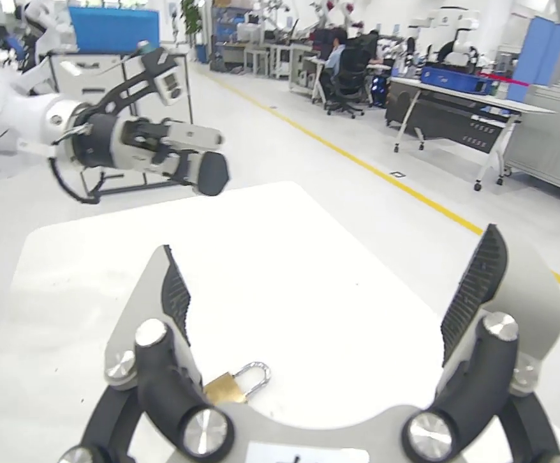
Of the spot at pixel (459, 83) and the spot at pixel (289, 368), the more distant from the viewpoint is the spot at pixel (459, 83).
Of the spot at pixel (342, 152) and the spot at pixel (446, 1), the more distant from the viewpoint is the spot at pixel (446, 1).
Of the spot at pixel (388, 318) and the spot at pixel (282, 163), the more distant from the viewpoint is the spot at pixel (282, 163).
